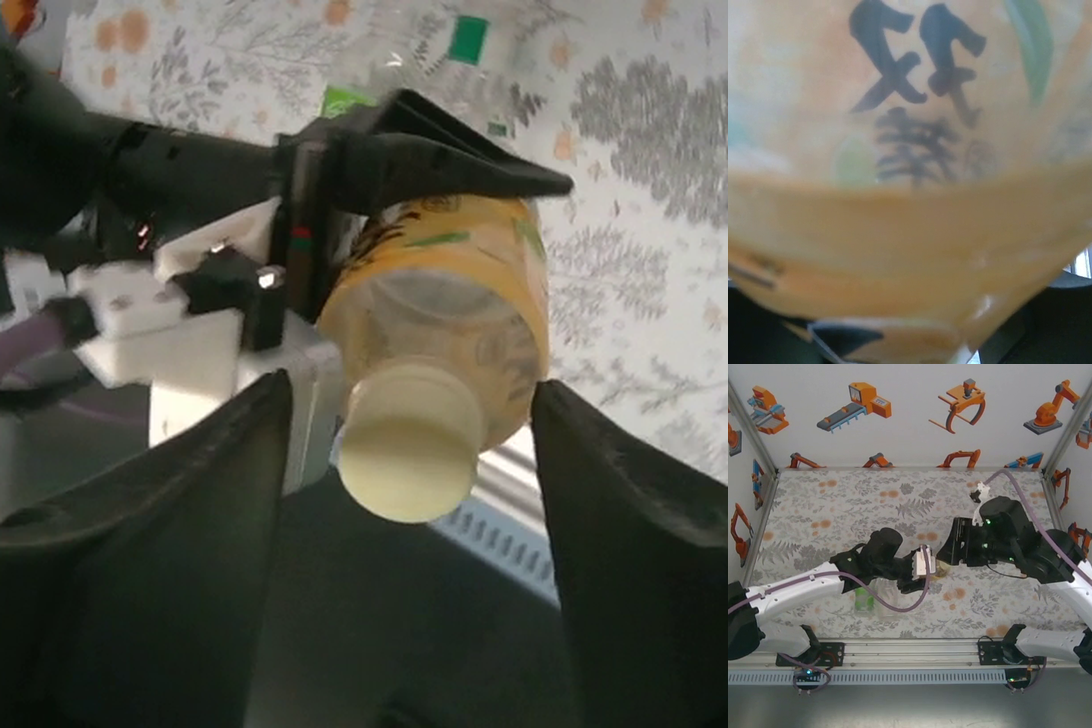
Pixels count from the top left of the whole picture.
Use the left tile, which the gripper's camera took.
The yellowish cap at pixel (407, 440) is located 0.5in from the end effector's fingertips.
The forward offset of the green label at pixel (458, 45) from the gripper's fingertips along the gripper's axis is 12.3in.
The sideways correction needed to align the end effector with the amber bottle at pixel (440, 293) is 0.3in to the right.
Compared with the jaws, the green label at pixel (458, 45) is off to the right.
